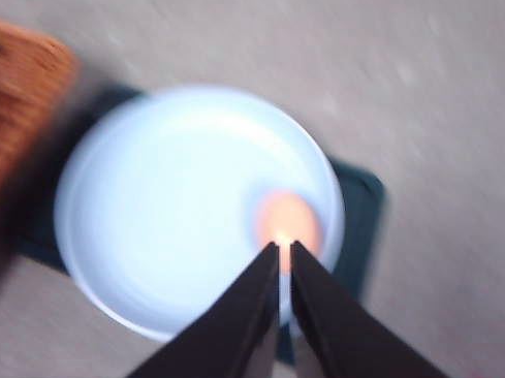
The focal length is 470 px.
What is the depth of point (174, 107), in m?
0.388
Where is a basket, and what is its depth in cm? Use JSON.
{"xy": [16, 82], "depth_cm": 40.0}
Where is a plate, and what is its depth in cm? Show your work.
Location: (164, 185)
Edges: (63, 257), (317, 146)
Apparent size = sqrt((317 - 63)^2 + (257 - 146)^2) = 277 px
Actual size: about 19.9 cm
Distance = focal length * actual size / apparent size = 470 * 19.9 / 277 = 33.8 cm
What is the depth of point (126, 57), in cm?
46.4
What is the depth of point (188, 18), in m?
0.504
